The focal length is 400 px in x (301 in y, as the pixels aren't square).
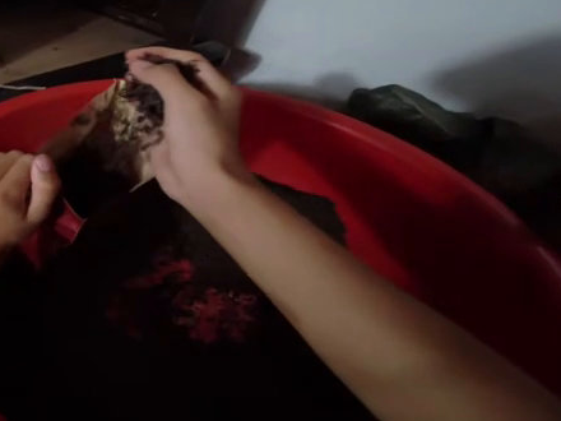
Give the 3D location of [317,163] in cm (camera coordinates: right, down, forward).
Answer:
(4.8, -8.5, 65.7)

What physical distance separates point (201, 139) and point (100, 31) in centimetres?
86.9

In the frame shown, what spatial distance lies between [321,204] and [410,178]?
0.388 feet

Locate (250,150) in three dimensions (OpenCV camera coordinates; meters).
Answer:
(-0.031, -0.116, 0.675)

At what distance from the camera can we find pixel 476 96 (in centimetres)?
113.5

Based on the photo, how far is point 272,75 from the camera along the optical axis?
1.250 metres

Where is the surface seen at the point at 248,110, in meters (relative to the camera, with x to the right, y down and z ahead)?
(-0.030, -0.187, 0.630)

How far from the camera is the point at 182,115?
24.6 cm

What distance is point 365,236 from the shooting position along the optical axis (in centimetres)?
67.8

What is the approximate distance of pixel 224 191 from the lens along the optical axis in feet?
0.869

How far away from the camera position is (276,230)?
0.272 m

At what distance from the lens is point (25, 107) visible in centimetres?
45.1

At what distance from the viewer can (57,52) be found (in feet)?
2.383

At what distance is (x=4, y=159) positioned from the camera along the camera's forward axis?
0.245 m
